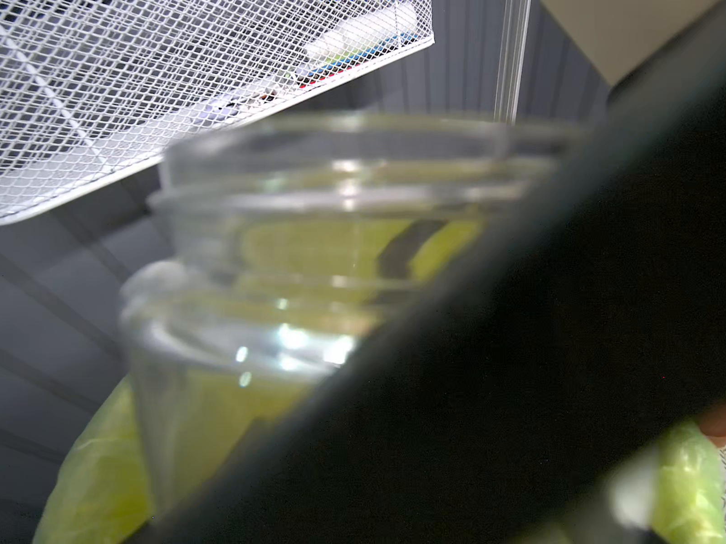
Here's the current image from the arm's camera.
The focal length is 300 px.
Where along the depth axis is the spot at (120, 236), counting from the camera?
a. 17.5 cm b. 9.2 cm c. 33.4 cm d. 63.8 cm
c. 33.4 cm
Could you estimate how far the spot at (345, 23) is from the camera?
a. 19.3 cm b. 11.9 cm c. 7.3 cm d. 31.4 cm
d. 31.4 cm
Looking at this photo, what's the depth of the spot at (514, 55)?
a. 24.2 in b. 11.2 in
a. 24.2 in
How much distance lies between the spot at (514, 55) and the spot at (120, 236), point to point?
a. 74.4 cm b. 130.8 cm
a. 74.4 cm
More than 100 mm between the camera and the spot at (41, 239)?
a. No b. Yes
b. Yes
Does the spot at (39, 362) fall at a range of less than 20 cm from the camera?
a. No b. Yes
a. No
